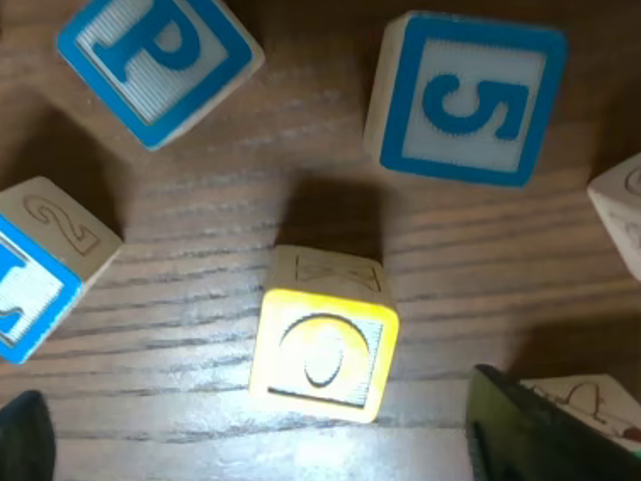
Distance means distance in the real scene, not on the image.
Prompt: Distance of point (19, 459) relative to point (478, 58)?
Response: ~0.104 metres

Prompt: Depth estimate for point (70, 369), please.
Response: ~0.159 metres

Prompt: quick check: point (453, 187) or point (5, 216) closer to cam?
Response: point (5, 216)

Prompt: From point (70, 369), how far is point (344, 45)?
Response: ~0.121 metres

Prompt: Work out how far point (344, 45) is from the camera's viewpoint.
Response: ~0.134 metres

